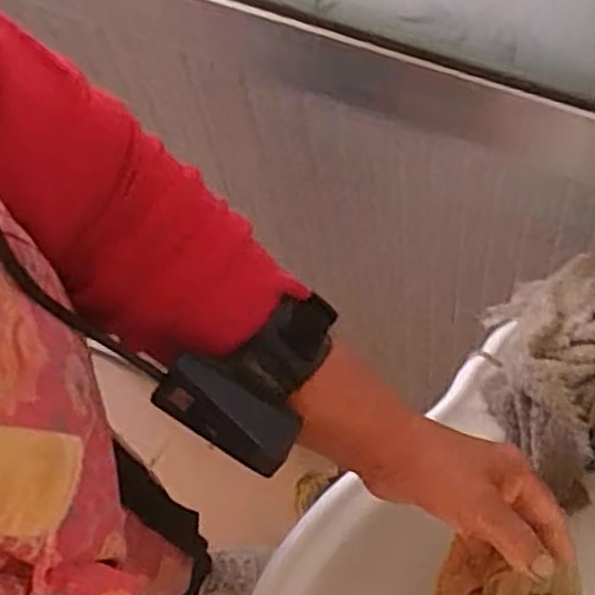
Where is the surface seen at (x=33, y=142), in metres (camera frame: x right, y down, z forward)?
(-0.113, -0.064, 0.382)

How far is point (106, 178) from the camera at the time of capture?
39.8 centimetres

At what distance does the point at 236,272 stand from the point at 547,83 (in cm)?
27.8

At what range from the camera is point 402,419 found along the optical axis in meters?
0.417

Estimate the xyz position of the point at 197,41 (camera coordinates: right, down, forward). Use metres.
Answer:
(-0.075, -0.198, 0.692)

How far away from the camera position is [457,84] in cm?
58.8

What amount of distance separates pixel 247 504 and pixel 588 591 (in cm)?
73.9

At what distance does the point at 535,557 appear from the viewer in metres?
0.394

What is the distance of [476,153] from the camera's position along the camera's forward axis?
62.8 cm

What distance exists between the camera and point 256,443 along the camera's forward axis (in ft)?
1.264

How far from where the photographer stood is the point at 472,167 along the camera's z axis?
25.24 inches

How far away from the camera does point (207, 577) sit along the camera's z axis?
46.53 inches

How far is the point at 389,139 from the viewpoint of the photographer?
66.5 centimetres

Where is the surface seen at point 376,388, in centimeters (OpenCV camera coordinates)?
(4.3, 5.0, 42.2)

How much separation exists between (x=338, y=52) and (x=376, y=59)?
0.033 metres
